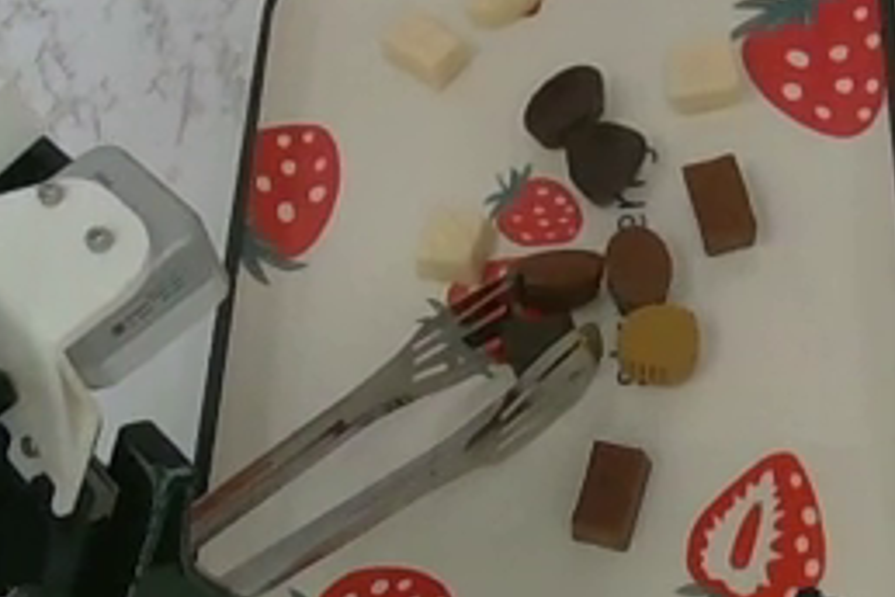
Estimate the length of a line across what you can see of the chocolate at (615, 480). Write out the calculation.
True span ≈ 3.6 cm
Endpoints: (597, 544), (625, 447)
Span in the image = sqrt((625 - 597)^2 + (544 - 447)^2) = 101 px
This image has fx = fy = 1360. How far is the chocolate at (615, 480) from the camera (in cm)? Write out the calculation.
Depth = focal length * true span / span in the image = 1360 * 3.6 / 101 = 48.5 cm
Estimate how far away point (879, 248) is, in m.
0.501
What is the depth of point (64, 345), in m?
0.283
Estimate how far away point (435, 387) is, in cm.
51.8
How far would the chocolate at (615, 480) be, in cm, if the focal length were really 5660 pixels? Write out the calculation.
Depth = focal length * true span / span in the image = 5660 * 3.6 / 101 = 201.7 cm
